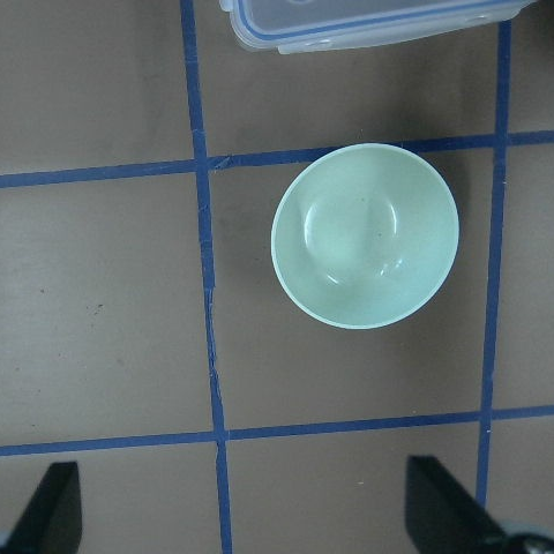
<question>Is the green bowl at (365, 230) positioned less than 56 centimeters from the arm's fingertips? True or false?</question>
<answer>True</answer>
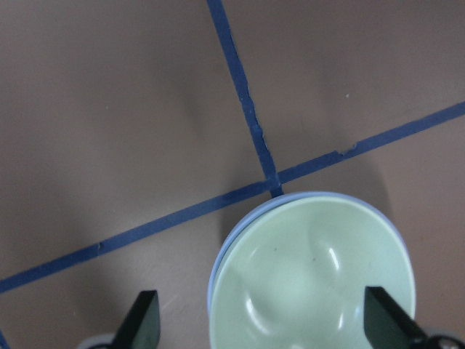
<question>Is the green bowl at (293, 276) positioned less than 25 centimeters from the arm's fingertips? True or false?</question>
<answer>True</answer>
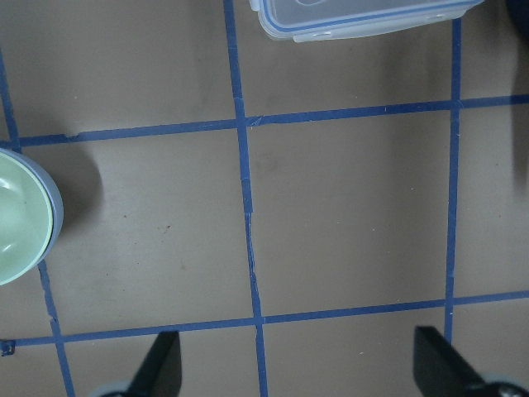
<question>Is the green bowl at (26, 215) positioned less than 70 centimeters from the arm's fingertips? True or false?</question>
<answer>True</answer>
